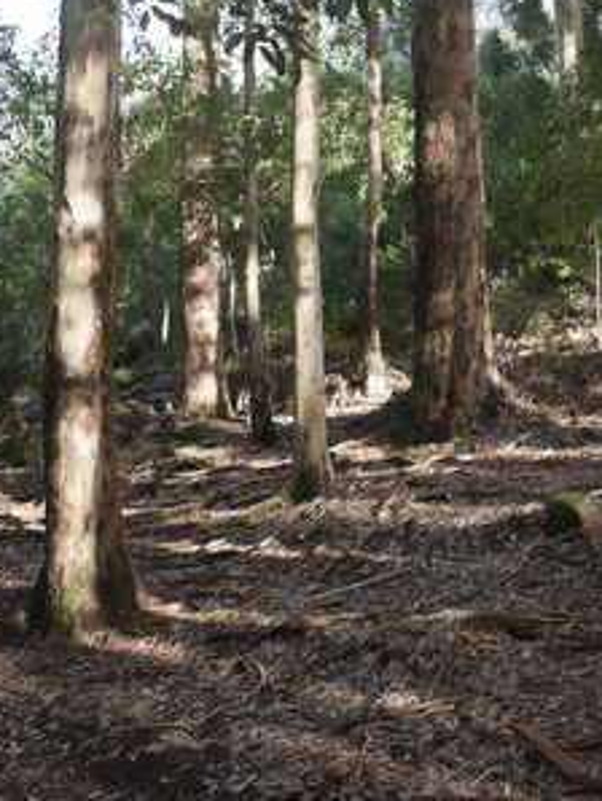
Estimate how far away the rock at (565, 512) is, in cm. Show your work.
Opposite edges: (544, 514), (593, 514)
Real size ≈ 31.1 cm
Apparent size = 593 - 544 = 49 px
Focal length ≈ 860 px
Depth = focal length * real size / apparent size = 860 * 31.1 / 49 = 545.8 cm
